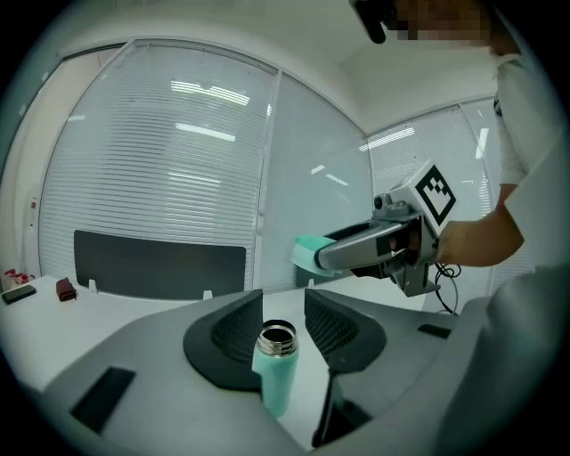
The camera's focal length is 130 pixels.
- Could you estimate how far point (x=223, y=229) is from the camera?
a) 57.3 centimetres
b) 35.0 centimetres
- a
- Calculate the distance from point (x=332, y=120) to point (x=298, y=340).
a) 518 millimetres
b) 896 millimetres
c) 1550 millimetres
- c
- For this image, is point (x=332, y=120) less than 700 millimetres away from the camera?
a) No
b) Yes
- a
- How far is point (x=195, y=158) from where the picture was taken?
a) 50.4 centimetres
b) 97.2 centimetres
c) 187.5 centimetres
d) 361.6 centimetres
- a
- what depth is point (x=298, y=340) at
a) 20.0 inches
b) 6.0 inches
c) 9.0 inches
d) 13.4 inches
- d
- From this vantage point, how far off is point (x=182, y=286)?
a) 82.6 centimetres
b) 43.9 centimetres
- b
